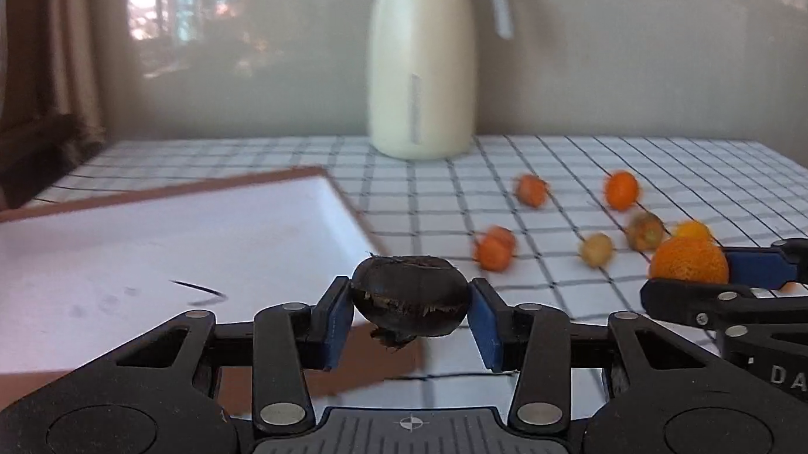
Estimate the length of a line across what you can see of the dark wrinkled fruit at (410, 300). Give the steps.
True span ≈ 2.8 cm
Opposite edges: (410, 256), (410, 341)
Span in pixels = 341 - 256 = 85 px
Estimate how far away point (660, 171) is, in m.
0.512
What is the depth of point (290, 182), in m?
0.377
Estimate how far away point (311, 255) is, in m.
0.331
